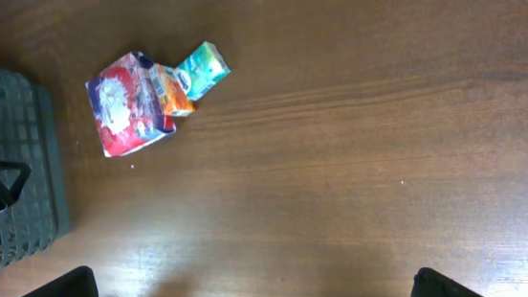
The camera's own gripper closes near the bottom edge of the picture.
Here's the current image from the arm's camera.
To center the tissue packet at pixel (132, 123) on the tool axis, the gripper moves 0.185 m to the left and 0.061 m down.
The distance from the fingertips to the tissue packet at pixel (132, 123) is 0.442 m.
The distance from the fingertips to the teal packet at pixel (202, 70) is 0.407 m.
